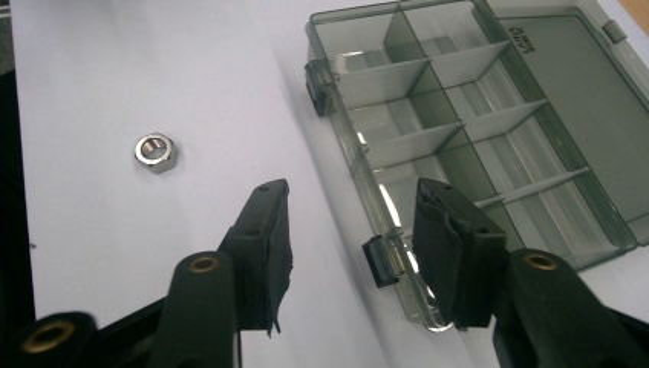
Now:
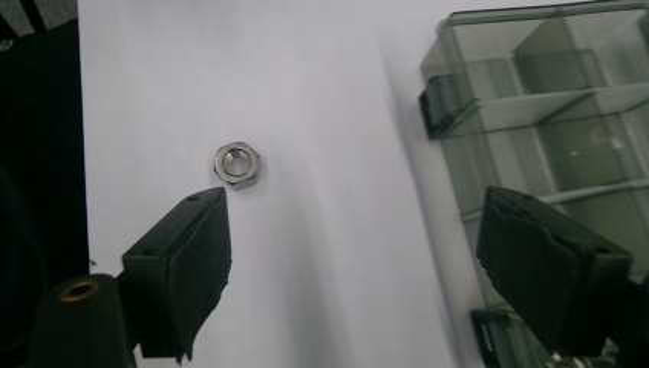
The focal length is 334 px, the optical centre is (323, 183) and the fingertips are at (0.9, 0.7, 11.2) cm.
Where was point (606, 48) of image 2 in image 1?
[460, 34]
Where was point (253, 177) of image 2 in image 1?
[168, 159]
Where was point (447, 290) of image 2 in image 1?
[344, 233]
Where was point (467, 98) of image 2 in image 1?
[329, 75]
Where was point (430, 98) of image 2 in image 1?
[308, 81]
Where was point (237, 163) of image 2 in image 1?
[156, 150]
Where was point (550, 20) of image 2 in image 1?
[395, 15]
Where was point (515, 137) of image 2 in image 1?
[391, 108]
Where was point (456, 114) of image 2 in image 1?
[325, 88]
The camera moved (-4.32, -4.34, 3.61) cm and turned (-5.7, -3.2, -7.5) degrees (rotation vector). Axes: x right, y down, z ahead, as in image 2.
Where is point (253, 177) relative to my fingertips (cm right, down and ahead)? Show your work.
Same point in image 1: (168, 159)
Lens distortion: small
Without the rotation = (168, 159) rotated by (5.7, 3.2, 7.5) degrees = (194, 108)
Parallax in y = 108 - 177 = -69 px
Pixels from centre = 108 - 183 = -75 px
Depth = (focal length · move down - pixels from centre · move ahead) / parallax = (334 · (-4.34) - (-75) · 3.61) / (-69) = (-1449.56 - (-270.75)) / (-69) = -1178.81 / (-69) = 17.1 cm
Right of the camera = (x - centre x) · depth / focal length = (253 - 323) · 17.1 / 334 = -3.6 cm
Down from the camera = (y - centre y) · depth / focal length = (177 - 183) · 17.1 / 334 = -0.3 cm
From the fingertips = (right, down, depth) - fingertips = (-3.6, -0.3, 17.1) - (0.9, 0.7, 11.2) = (-4.5, -1.0, 5.9) cm
Between the fingers? no
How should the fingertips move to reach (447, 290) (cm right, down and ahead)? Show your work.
Same point in image 1: (344, 233)
Lens distortion: small
Without the rotation = (344, 233) rotated by (5.7, 3.2, 7.5) degrees = (358, 203)
Parallax in x = 358 - 447 = -89 px
Pixels from centre = 358 - 323 = 35 px
Depth = (focal length · move right - pixels from centre · move ahead) / parallax = (334 · (-4.32) - 35 · 3.61) / (-89) = (-1442.88 - 126.35) / (-89) = -1569.23 / (-89) = 17.6 cm
Right of the camera = (x - centre x) · depth / focal length = (447 - 323) · 17.6 / 334 = 6.5 cm
Down from the camera = (y - centre y) · depth / focal length = (290 - 183) · 17.6 / 334 = 5.6 cm
From the fingertips = (right, down, depth) - fingertips = (6.5, 5.6, 17.6) - (0.9, 0.7, 11.2) = (5.6, 4.9, 6.4) cm
Between the fingers? no
